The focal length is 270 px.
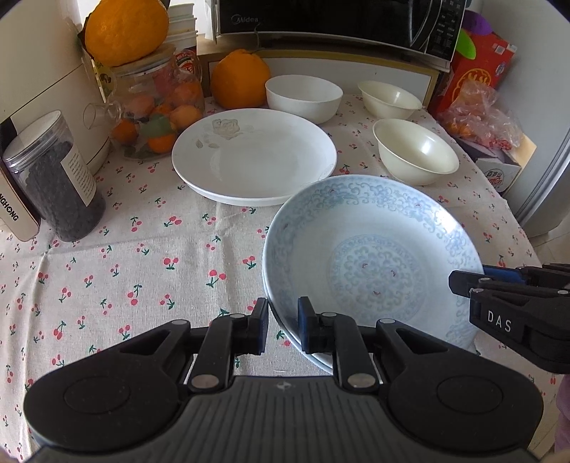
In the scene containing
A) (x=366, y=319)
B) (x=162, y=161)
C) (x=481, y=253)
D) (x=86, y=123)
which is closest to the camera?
(x=366, y=319)

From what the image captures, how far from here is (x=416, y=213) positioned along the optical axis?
212 mm

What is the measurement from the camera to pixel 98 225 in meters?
0.23

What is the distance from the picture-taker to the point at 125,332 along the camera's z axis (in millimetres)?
168

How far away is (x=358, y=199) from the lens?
222 millimetres

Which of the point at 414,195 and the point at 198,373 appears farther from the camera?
the point at 414,195

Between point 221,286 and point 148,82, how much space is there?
0.785 feet

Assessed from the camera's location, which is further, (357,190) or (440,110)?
(440,110)

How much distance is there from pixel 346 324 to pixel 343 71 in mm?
483

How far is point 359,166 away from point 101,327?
0.31 metres

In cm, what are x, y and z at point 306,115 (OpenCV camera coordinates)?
(3.2, -16.3, 31.3)

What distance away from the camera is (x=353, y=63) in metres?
0.40

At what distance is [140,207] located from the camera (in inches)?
9.47

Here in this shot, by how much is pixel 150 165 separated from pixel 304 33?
304 mm

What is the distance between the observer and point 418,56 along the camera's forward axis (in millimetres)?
422

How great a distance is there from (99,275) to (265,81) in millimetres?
324

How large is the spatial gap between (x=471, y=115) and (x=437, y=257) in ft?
1.88

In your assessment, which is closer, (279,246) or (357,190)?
(279,246)

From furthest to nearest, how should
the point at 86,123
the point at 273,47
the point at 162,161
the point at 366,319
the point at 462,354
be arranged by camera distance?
1. the point at 273,47
2. the point at 162,161
3. the point at 86,123
4. the point at 366,319
5. the point at 462,354

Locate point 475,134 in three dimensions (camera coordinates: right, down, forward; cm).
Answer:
(50.0, -27.8, 50.6)

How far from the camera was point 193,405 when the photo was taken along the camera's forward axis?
0.05m

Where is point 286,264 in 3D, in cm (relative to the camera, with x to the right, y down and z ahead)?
(0.3, 1.6, 18.4)

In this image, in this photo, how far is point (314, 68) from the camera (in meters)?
0.40
